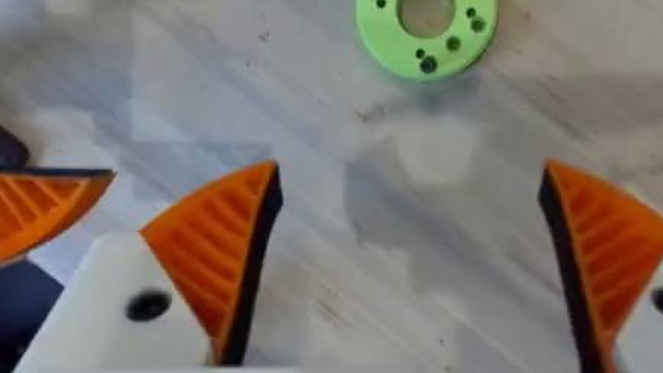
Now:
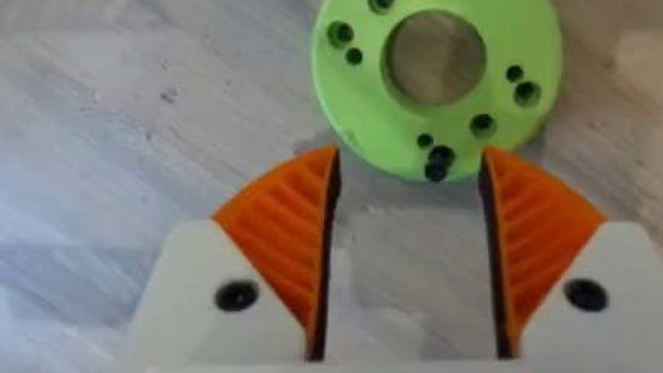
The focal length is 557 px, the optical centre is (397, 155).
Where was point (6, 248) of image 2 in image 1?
[141, 144]
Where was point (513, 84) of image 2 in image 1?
[470, 19]
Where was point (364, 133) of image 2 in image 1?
[384, 50]
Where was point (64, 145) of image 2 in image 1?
[193, 70]
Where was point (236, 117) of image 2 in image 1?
[305, 50]
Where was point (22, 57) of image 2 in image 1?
[174, 13]
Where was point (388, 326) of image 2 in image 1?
[394, 193]
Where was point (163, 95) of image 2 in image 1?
[260, 36]
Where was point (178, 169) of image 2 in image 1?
[265, 85]
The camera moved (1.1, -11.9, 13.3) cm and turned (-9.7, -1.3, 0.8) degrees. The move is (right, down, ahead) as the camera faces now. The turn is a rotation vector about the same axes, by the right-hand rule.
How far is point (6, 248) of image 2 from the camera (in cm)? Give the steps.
Match in image 1: (141, 144)
Lens distortion: small
Without the rotation = (141, 144) rotated by (9.7, 1.3, -0.8) degrees = (151, 53)
Parallax in y = 53 − 248 = -195 px
Pixels from centre = 53 − 155 = -102 px
Depth = (focal length × move down − pixels from centre × move ahead) ÷ parallax = (557 × (-11.9) − (-102) × 13.3) ÷ (-195) = (-6628.3 − (-1356.6)) ÷ (-195) = -5271.7 ÷ (-195) = 27.0 cm
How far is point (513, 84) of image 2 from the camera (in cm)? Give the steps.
Match in image 1: (470, 19)
Lens distortion: small
Without the rotation = (470, 19) rotated by (9.7, 1.3, -0.8) degrees = (485, -88)
Parallax in y = -88 − 84 = -172 px
Pixels from centre = -88 − 155 = -243 px
Depth = (focal length × move down − pixels from centre × move ahead) ÷ parallax = (557 × (-11.9) − (-243) × 13.3) ÷ (-172) = (-6628.3 − (-3231.9)) ÷ (-172) = -3396.4 ÷ (-172) = 19.7 cm
